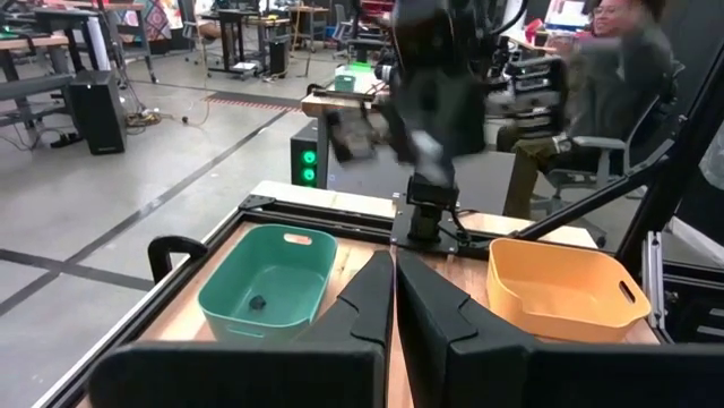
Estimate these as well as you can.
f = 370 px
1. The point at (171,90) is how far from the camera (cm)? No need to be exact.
511 cm
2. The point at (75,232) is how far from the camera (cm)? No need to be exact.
217 cm
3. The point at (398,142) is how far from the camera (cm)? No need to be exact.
30 cm
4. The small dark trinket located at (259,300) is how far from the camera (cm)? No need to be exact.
55 cm
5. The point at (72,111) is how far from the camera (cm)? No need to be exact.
306 cm
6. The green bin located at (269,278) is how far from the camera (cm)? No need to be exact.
60 cm
